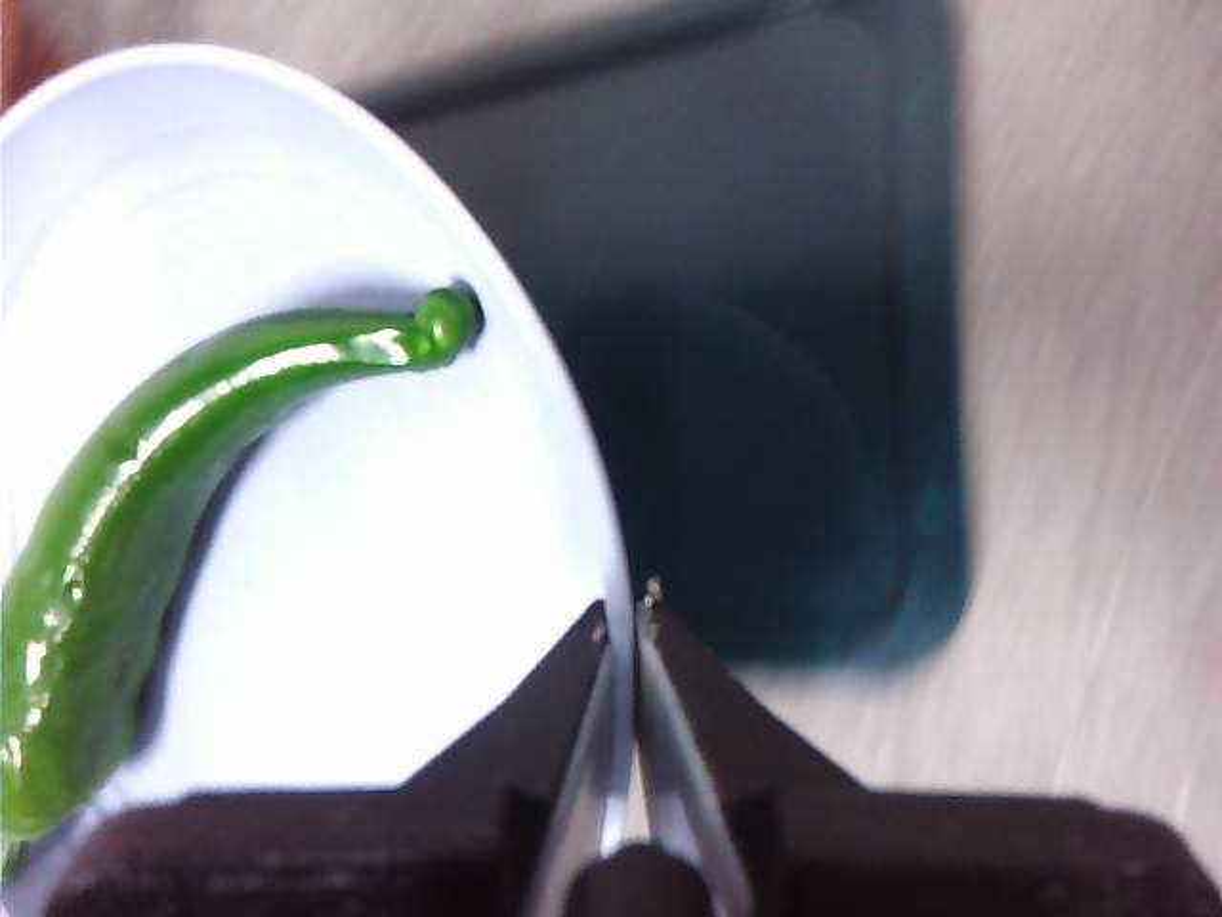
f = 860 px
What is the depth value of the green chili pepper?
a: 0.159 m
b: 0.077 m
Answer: a
